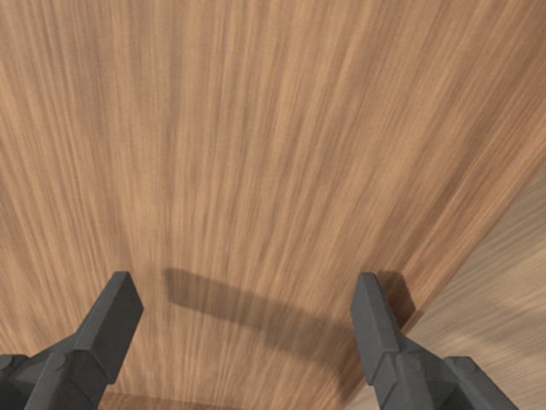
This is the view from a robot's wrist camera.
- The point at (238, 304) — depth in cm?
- Somewhere near 13.6 centimeters.
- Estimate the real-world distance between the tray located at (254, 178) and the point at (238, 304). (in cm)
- I get 6.6 centimeters.
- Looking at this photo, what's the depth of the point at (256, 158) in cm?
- Roughly 9.4 centimeters.
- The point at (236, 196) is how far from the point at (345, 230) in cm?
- Straight line: 4.1 centimeters.
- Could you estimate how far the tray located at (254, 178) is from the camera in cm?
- About 9.8 centimeters from the camera.
